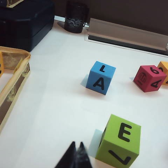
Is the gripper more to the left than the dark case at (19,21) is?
No.
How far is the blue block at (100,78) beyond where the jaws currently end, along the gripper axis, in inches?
9.6 in.
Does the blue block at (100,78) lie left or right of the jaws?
Right.
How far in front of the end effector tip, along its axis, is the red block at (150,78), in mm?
288 mm.
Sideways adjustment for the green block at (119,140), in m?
Right: 0.045 m.
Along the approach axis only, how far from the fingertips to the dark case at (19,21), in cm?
33.1 cm.
